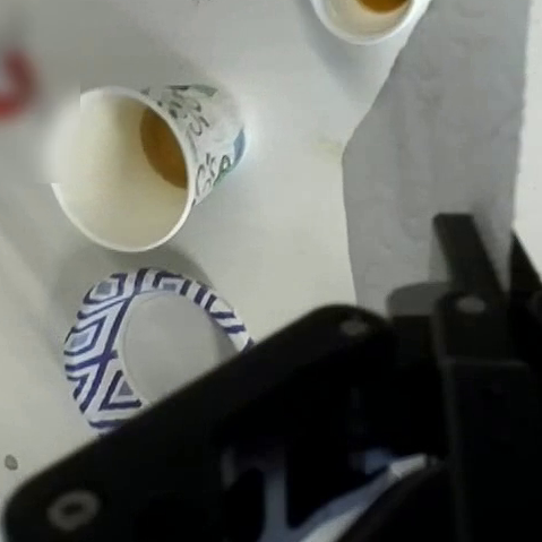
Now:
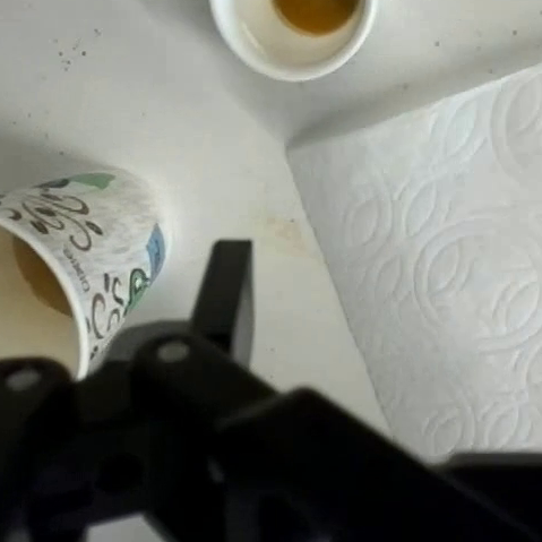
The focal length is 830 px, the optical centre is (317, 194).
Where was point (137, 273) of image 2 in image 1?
[225, 158]
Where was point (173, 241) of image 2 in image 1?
[251, 144]
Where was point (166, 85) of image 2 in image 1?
[265, 30]
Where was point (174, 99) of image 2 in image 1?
[269, 41]
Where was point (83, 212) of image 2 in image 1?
[198, 109]
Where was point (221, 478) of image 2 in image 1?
on the gripper
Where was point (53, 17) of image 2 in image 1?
out of view
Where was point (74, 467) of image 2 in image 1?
on the gripper
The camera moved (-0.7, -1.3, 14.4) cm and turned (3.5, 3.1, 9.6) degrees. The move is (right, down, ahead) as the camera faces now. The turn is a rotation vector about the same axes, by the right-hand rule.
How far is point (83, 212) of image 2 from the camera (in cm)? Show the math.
Same point in image 1: (198, 109)
Lens distortion: small
Without the rotation = (198, 109) rotated by (-3.5, -3.1, -9.6) degrees = (144, 184)
Shift in x = 144 - 83 = 61 px
Pixels from centre = 144 - 317 = -173 px
Depth = (focal length × move right - pixels from centre × move ahead) / shift = (830 × (-0.7) - (-173) × 14.4) / 61 = (-581 - (-2491.2)) / 61 = 1910.2 / 61 = 31.3 cm
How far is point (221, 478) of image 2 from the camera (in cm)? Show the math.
Same point in image 1: it moves with the camera, so can't triangulate
Depth ≈ 9.8 cm
